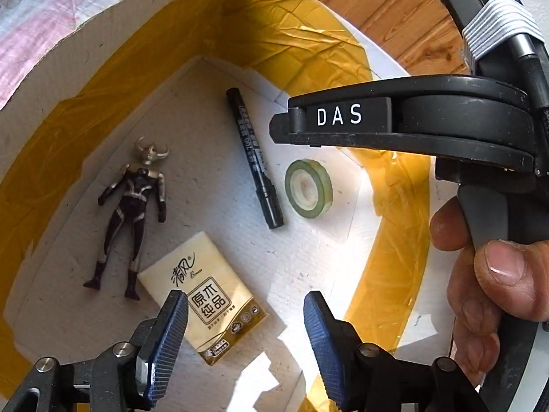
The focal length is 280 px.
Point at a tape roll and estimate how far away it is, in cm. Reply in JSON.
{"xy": [308, 187], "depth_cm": 21.1}
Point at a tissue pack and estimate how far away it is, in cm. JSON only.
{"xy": [203, 290], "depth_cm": 16.3}
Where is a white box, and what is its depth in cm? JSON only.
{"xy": [25, 117], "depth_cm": 7.7}
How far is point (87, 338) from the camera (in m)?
0.149
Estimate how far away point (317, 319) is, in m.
0.097
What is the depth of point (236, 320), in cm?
16.6
